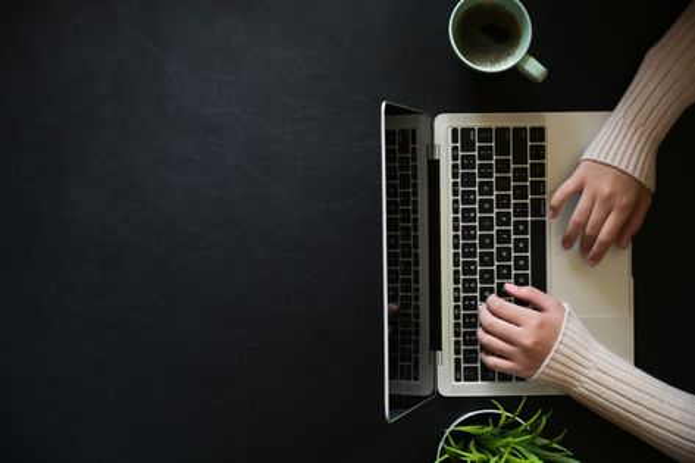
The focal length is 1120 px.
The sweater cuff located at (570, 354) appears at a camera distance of 1.195m.
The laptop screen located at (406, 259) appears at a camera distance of 1.165m.
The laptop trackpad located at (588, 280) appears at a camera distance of 1.223m.
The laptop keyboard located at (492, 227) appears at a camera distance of 1.225m.
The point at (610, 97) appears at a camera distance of 1.234m.
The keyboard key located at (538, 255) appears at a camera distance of 1.227m.
